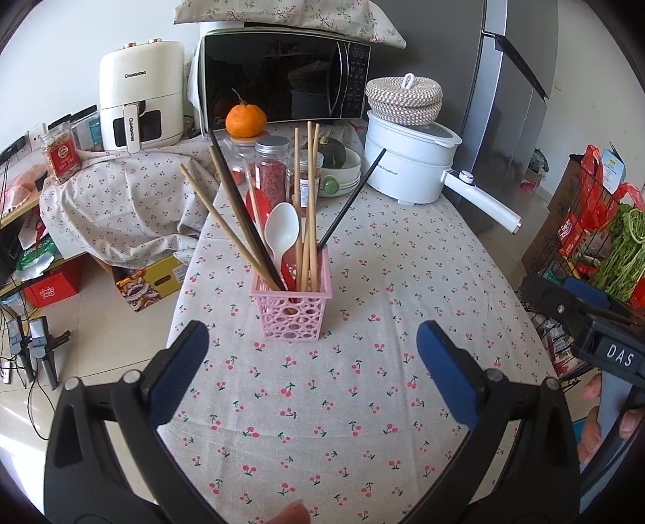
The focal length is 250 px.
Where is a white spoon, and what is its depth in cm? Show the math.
Position in the image: (281, 230)
Edges: (265, 228), (295, 240)
Apparent size = √((295 - 265)² + (240 - 228)²) = 32 px
Physical size ≈ 3.5 cm
Distance = focal length × physical size / apparent size = 250 × 3.5 / 32 = 27.3 cm
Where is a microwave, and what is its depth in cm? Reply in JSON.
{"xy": [294, 73], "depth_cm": 49.0}
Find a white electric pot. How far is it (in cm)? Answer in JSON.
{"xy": [415, 168], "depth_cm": 47.1}
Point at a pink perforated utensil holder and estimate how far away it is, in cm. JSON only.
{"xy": [290, 315], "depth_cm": 25.5}
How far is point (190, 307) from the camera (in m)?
0.312
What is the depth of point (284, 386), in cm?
25.0
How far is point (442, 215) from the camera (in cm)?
53.6
